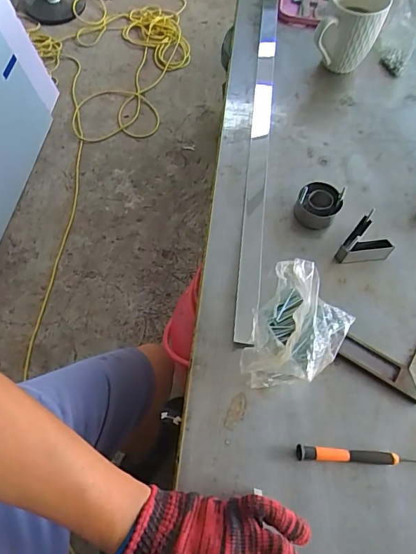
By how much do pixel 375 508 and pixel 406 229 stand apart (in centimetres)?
33.5

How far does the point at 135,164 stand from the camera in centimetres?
156.2

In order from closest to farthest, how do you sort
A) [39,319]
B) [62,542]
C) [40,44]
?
[62,542]
[39,319]
[40,44]

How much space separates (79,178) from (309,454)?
4.339 feet

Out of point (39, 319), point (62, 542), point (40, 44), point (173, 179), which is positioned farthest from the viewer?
point (40, 44)

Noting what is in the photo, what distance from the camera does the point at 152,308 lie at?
1315mm

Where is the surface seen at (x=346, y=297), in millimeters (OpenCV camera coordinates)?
(162, 24, 513)

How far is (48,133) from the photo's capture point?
1.56 m

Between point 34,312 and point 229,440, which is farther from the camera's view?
point 34,312

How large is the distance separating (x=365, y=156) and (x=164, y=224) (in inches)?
35.84

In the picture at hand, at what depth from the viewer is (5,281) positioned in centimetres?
132.9

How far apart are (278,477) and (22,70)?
4.953 feet

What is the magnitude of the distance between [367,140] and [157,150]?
1069 millimetres

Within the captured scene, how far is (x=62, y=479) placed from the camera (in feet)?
1.06

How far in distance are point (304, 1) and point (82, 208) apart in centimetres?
93.4

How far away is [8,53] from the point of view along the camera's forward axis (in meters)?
1.36

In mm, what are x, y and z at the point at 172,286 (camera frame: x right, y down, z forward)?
(-110, 30, 1328)

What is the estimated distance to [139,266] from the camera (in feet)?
4.51

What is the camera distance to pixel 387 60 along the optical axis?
2.345 feet

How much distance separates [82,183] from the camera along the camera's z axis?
4.973ft

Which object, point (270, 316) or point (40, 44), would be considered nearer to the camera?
point (270, 316)

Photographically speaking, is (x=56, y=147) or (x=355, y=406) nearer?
(x=355, y=406)

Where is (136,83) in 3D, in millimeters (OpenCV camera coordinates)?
(-298, -806, 1782)
